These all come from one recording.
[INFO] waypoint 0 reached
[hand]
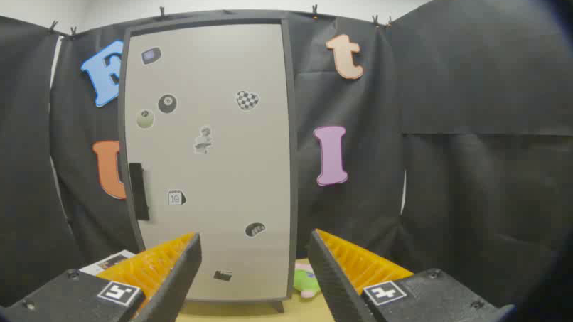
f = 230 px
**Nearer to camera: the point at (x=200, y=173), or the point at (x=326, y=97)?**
point at (x=200, y=173)

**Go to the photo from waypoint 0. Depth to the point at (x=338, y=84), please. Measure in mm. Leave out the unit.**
997

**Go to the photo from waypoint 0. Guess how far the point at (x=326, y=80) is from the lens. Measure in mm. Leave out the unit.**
980

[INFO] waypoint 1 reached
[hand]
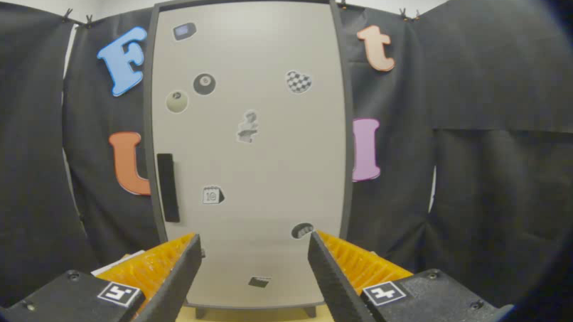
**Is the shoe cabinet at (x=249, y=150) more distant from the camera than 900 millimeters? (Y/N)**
N.

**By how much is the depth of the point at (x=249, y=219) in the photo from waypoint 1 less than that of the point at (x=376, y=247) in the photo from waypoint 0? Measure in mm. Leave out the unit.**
770

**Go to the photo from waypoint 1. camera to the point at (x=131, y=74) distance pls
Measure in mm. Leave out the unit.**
781

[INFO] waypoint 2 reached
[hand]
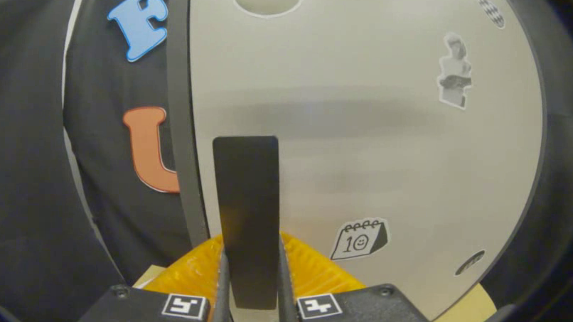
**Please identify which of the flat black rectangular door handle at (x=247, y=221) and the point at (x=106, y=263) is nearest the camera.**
flat black rectangular door handle at (x=247, y=221)

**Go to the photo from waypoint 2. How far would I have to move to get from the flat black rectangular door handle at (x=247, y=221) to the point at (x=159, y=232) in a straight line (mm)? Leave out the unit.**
718

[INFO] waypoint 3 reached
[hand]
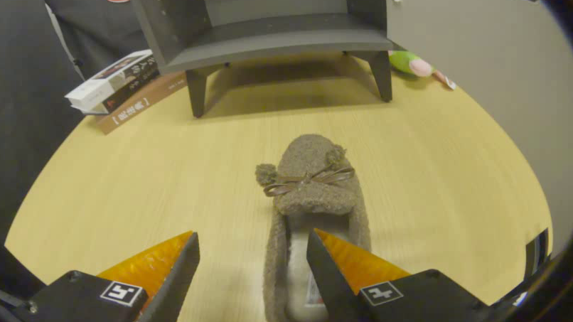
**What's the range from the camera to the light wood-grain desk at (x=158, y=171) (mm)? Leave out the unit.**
288

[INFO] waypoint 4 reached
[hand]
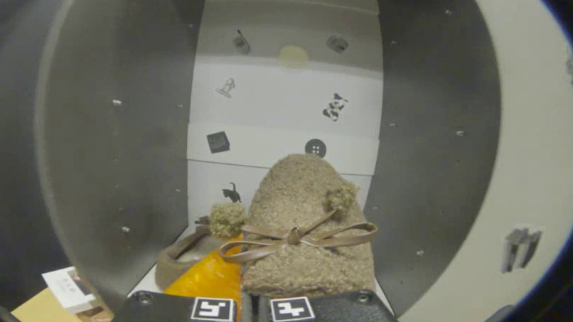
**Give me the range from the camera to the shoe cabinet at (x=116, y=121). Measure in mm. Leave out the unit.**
188

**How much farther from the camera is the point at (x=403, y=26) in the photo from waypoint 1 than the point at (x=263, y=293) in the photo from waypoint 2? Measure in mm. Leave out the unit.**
772

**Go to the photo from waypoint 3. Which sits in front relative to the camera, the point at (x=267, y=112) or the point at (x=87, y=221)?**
point at (x=87, y=221)

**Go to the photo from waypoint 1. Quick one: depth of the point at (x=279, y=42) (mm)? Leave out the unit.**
349

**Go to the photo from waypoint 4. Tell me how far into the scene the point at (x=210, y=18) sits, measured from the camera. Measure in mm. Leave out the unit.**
356

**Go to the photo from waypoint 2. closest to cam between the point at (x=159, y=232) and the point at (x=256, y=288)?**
point at (x=256, y=288)

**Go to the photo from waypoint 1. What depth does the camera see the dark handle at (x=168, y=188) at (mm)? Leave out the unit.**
359

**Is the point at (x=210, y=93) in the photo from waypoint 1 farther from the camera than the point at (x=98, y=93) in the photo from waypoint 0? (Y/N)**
N.

